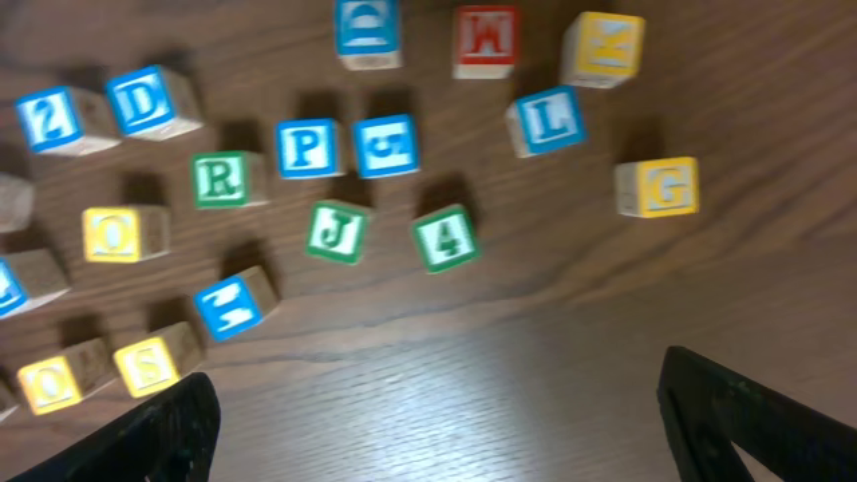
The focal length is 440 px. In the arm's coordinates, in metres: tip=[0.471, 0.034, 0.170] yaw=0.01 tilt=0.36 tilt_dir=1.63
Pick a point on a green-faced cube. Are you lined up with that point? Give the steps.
Green-faced cube: pixel (445, 236)
Spot straight below the gripper: (430, 277)
Offset right in the picture ≈ 0.008 m
Offset up in the picture ≈ 0.027 m
Picture right, in the arm's axes = (cos(yaw), sin(yaw)) = (cos(0.01), sin(0.01)) = (1.000, 0.010)
Picture up, in the arm's axes = (-sin(yaw), cos(yaw)) = (-0.010, 1.000)
Move = offset right · picture right + offset up · picture up = 0.008 · (1.000, 0.010) + 0.027 · (-0.010, 1.000) = (0.008, 0.027) m
Target = tip + move = (0.471, 0.034) + (0.008, 0.027) = (0.479, 0.061) m
Length of the move = √(0.008² + 0.027²) = 0.028 m
Lined up (within 0.02 m)? 0.028 ≥ 0.02, so no
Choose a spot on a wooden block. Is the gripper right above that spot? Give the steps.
Wooden block: pixel (156, 360)
Spot straight below the gripper: (430, 277)
Offset right in the picture ≈ -0.158 m
Offset up in the picture ≈ -0.046 m
Picture right, in the arm's axes = (cos(yaw), sin(yaw)) = (cos(0.01), sin(0.01)) = (1.000, 0.010)
Picture up, in the arm's axes = (-sin(yaw), cos(yaw)) = (-0.010, 1.000)
Move = offset right · picture right + offset up · picture up = -0.158 · (1.000, 0.010) + (-0.046) · (-0.010, 1.000) = (-0.158, -0.048) m
Target = tip + move = (0.471, 0.034) + (-0.158, -0.048) = (0.313, -0.014) m
Length of the move = √((-0.158)² + (-0.048)²) = 0.165 m
Lined up (within 0.02 m)? 0.165 ≥ 0.02, so no
